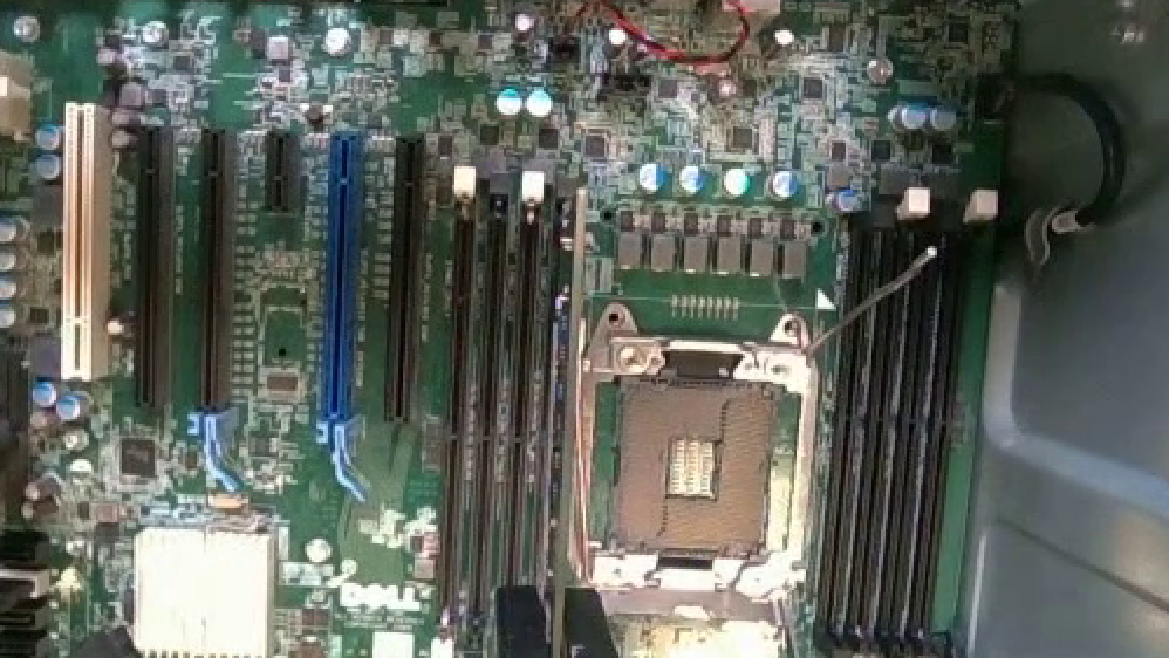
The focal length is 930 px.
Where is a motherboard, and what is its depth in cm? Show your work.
Pixel: (401, 310)
Edge pixels: (29, 395), (981, 340)
Span in the image = sqrt((981 - 29)^2 + (395 - 340)^2) = 954 px
Real span ≈ 30.6 cm
Distance = focal length * real span / span in the image = 930 * 30.6 / 954 = 29.8 cm
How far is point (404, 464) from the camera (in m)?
0.304
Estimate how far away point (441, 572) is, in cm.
30.2
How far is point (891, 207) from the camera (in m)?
0.273
